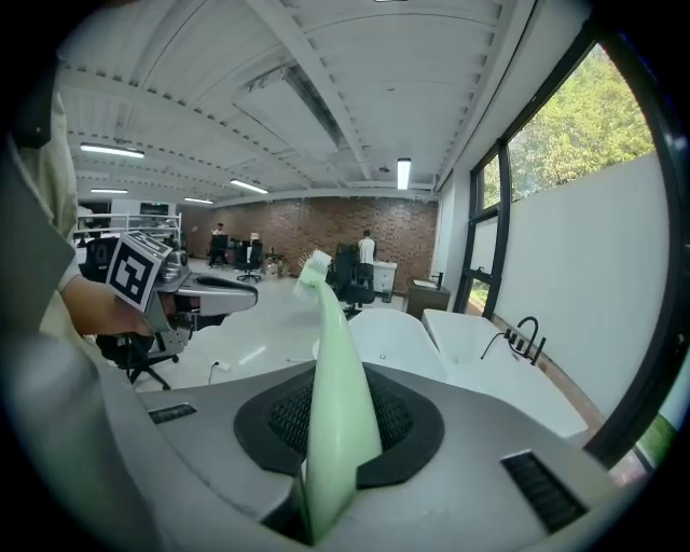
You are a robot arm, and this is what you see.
depth of the surface at [363, 336] - 1.62 meters.
the surface at [375, 267] vs the surface at [259, 194] closest - The surface at [375, 267].
the surface at [356, 175] to the surface at [375, 267] straight line - 2.82 meters.
farther object (the surface at [277, 312] | the surface at [480, 298]) - The surface at [277, 312].
